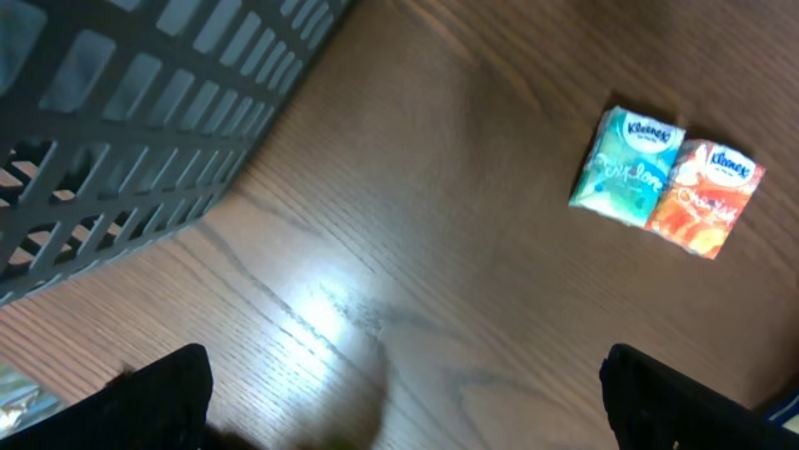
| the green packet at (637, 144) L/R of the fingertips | right |
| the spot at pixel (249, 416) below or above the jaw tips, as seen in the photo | below |
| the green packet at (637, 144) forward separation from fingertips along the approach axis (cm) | 20.7 |
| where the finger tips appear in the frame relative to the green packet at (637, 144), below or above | below |
